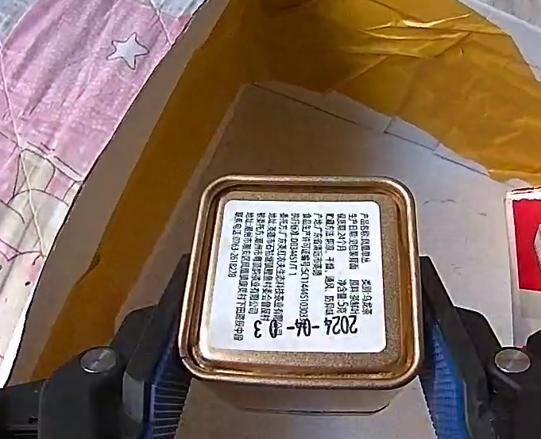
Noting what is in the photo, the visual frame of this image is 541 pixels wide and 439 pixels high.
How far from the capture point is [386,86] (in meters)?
0.259

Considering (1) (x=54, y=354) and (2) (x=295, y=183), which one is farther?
(1) (x=54, y=354)

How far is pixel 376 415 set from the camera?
23.1 centimetres

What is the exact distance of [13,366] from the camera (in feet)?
0.379

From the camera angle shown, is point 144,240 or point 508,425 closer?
point 508,425

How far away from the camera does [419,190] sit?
11.19 inches

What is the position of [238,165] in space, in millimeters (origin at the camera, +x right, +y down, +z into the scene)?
(-18, -30, 276)

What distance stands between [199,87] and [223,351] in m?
0.140

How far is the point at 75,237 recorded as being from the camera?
141 millimetres

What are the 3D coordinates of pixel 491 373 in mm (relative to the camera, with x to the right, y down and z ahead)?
(38, 29, 77)

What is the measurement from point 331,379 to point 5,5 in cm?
35.5

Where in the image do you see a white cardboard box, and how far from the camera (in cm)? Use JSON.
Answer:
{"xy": [425, 63], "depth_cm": 23.2}

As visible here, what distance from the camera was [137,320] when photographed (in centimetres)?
9.8

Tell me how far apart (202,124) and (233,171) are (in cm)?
4.5

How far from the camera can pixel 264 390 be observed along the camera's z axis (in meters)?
0.094

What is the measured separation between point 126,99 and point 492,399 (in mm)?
269

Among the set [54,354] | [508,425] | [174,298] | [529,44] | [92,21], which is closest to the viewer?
[508,425]

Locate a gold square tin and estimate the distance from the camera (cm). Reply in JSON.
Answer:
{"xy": [302, 286], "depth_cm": 9.8}

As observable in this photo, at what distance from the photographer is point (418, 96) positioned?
0.847 feet
